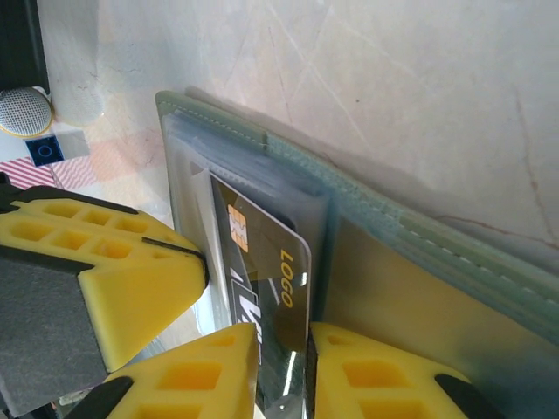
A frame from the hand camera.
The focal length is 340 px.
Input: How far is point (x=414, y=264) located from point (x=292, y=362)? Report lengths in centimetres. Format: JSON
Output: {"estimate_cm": 4.4}
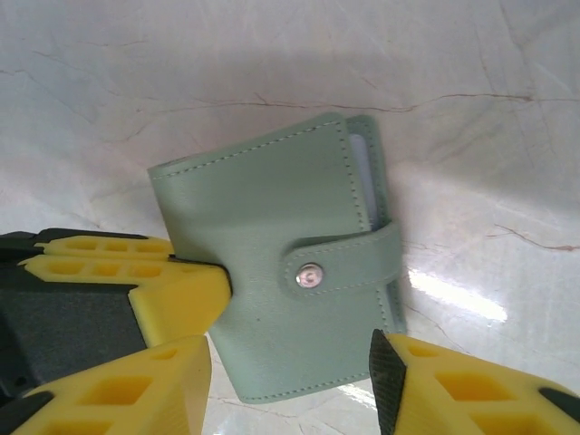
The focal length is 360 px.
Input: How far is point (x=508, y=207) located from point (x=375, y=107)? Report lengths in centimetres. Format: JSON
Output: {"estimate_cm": 6.1}
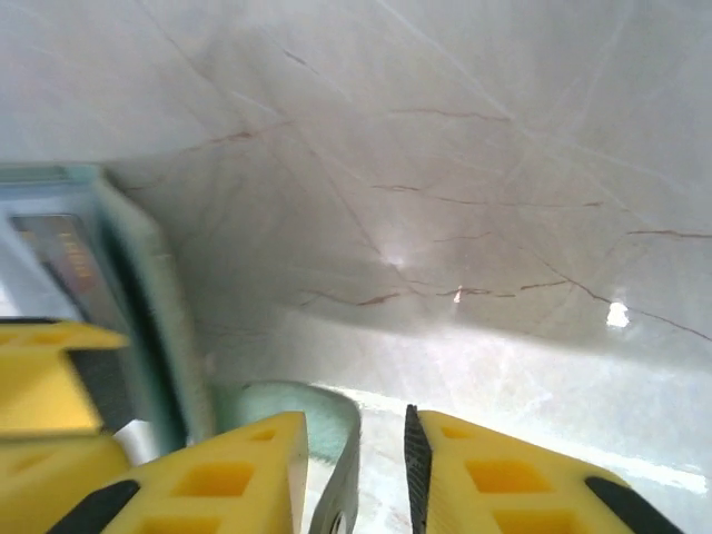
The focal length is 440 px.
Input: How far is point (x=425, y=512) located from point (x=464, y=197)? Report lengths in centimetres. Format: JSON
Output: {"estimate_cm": 6.1}
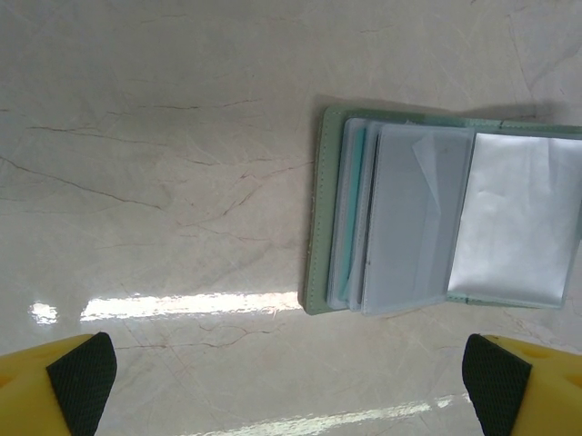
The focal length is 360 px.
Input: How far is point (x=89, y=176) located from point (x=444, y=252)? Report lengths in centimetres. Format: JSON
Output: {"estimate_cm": 17.4}
